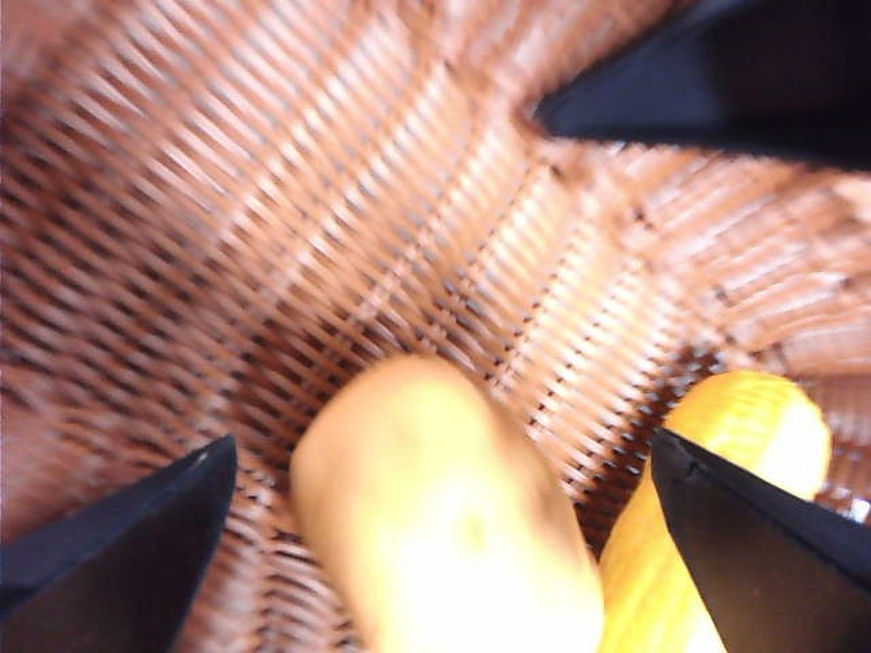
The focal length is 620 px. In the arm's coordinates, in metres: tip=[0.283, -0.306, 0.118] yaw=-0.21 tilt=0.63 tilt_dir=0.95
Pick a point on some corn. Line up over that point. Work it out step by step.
Corn: pixel (735, 436)
Where the gripper would land: (435, 453)
Offset right in the image ≈ 0.097 m
Offset up in the image ≈ 0.005 m
Image right, in the arm's axes = (cos(yaw), sin(yaw)) = (cos(-0.21), sin(-0.21)) = (0.978, -0.208)
Image up, in the arm's axes = (-sin(yaw), cos(yaw)) = (0.208, 0.978)
Move = offset right × image right + offset up × image up = 0.097 × (0.978, -0.208) + 0.005 × (0.208, 0.978) = (0.096, -0.015) m
New position = tip + move = (0.283, -0.306) + (0.096, -0.015) = (0.379, -0.321) m
Distance to move = √(0.096² + (-0.015)²) = 0.097 m
Lined up before moving (within 0.02 m)? 0.097 ≥ 0.02, so no
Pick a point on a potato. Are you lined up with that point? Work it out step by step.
Potato: pixel (436, 517)
Where the gripper would land: (435, 453)
Offset right in the image ≈ 0.000 m
Offset up in the image ≈ -0.014 m
Image right, in the arm's axes = (cos(yaw), sin(yaw)) = (cos(-0.21), sin(-0.21)) = (0.978, -0.208)
Image up, in the arm's axes = (-sin(yaw), cos(yaw)) = (0.208, 0.978)
Move = offset right × image right + offset up × image up = 0.000 × (0.978, -0.208) + (-0.014) × (0.208, 0.978) = (-0.003, -0.014) m
New position = tip + move = (0.283, -0.306) + (-0.003, -0.014) = (0.280, -0.320) m
Distance to move = √((-0.003)² + (-0.014)²) = 0.014 m
Lined up (within 0.02 m)? 0.014 < 0.02, so yes
